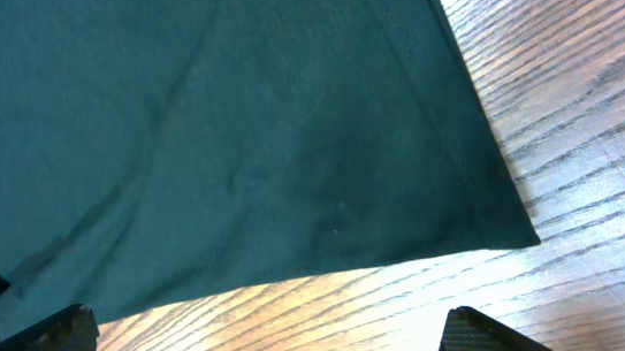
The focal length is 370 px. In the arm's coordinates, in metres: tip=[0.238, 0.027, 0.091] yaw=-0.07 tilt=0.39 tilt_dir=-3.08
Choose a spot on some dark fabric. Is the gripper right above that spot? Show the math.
Dark fabric: at (189, 139)
Going straight down, the gripper lands at: (350, 172)
Gap right in the image ≈ -0.090 m
Gap up in the image ≈ 0.003 m
Image right, in the arm's axes = (cos(yaw), sin(yaw)) = (cos(-0.07), sin(-0.07)) = (0.998, -0.070)
Image up, in the arm's axes = (-sin(yaw), cos(yaw)) = (0.070, 0.998)
Move = gap right × image right + gap up × image up = -0.090 × (0.998, -0.070) + 0.003 × (0.070, 0.998) = (-0.090, 0.009) m
Goal = tip + move = (0.238, 0.027) + (-0.090, 0.009) = (0.148, 0.036) m
Length of the move = √((-0.090)² + 0.009²) = 0.090 m
Lined up (within 0.02 m)? 0.090 ≥ 0.02, so no
